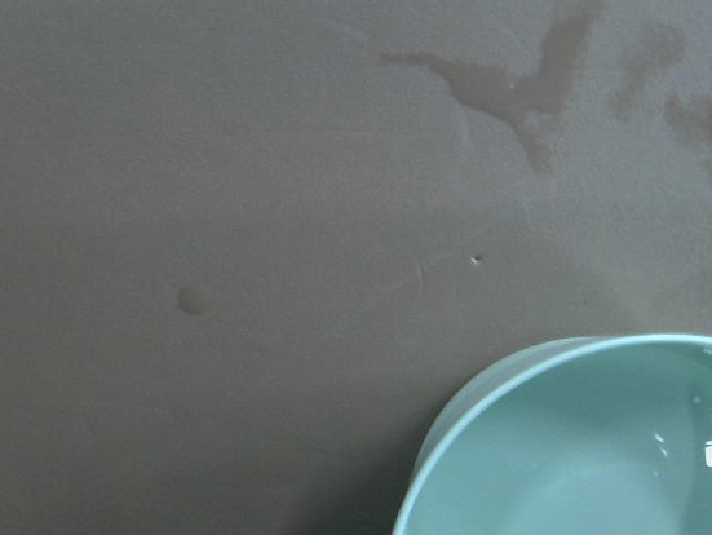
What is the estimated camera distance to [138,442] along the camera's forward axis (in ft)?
0.572

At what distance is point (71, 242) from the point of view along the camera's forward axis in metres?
0.168

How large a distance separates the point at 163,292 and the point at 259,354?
0.106 ft

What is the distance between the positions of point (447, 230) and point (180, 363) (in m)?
0.086

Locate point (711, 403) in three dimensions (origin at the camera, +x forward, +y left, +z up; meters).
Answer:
(0.169, -0.100, -0.038)

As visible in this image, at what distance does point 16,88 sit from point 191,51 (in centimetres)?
4.9

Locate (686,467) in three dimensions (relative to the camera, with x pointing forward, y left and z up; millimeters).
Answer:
(172, -94, -57)

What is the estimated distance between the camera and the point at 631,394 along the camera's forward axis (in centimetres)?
16.9

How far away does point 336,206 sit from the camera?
0.169 metres

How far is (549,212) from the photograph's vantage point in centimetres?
17.1

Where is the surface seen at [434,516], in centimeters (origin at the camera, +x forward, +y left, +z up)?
(16.9, -2.2, -7.0)

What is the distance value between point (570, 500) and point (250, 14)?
16.3 centimetres

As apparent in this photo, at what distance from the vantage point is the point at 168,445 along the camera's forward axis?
175 mm

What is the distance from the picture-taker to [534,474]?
0.171 metres

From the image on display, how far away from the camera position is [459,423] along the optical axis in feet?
0.541

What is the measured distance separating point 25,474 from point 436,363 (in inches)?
4.94

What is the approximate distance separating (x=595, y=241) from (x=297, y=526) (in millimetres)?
120

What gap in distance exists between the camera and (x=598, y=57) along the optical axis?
0.167 metres
